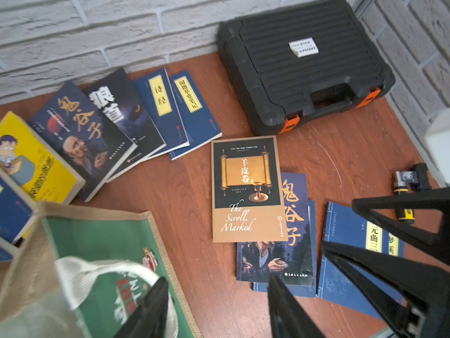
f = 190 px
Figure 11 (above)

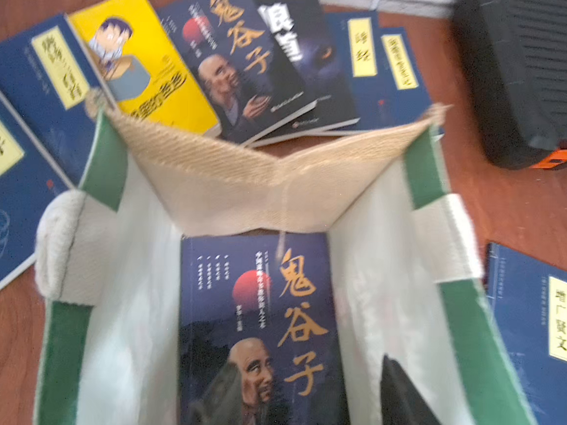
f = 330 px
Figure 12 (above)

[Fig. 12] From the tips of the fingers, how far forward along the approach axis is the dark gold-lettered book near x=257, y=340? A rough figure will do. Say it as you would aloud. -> One hundred fifty millimetres
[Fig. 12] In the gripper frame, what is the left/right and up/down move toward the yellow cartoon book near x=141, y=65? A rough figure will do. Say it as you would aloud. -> Left by two hundred two millimetres / up by twenty-eight millimetres
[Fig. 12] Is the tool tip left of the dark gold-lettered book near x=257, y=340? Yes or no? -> No
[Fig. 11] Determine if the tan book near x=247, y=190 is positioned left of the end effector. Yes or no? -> No
